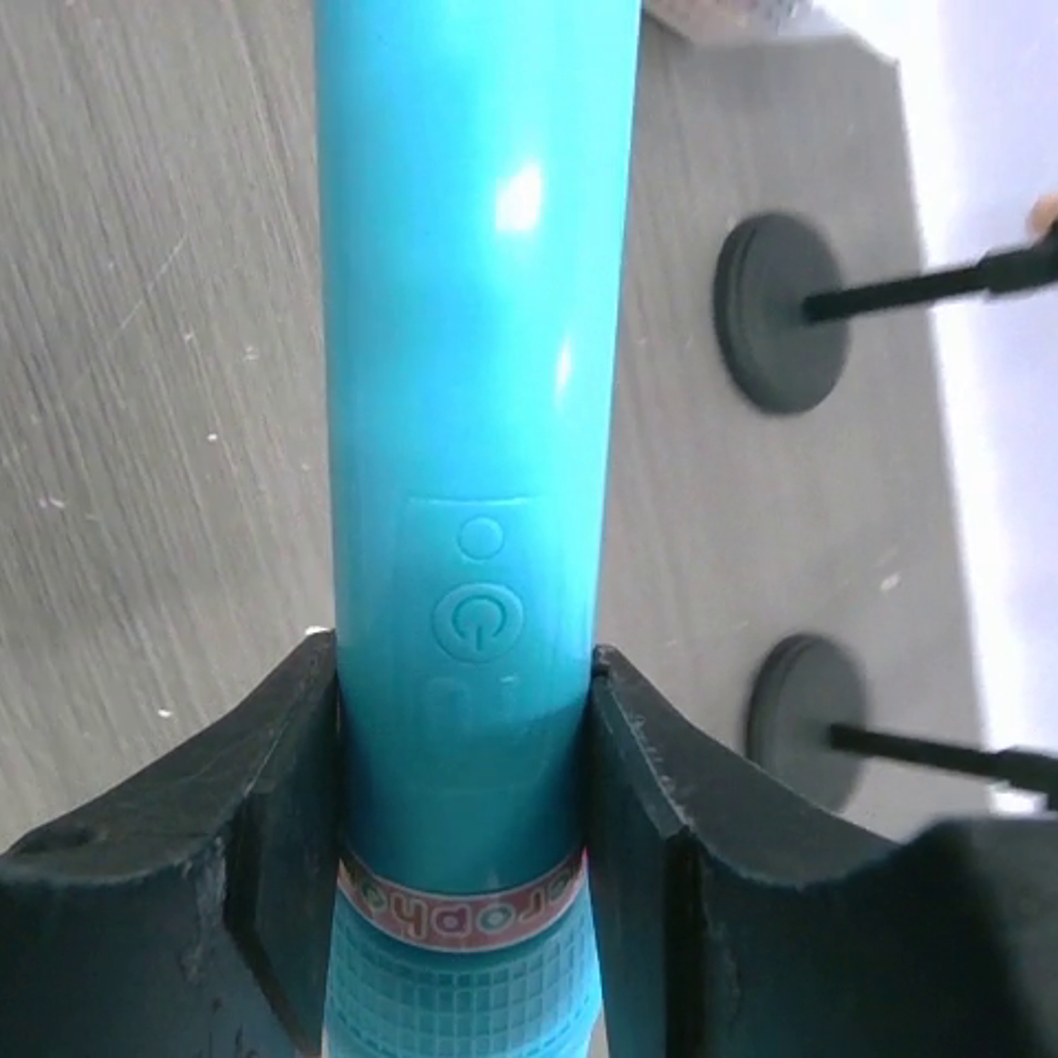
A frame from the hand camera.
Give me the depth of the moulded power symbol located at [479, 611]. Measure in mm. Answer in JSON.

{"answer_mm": 109}

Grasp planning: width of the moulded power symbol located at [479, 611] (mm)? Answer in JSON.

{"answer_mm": 11}

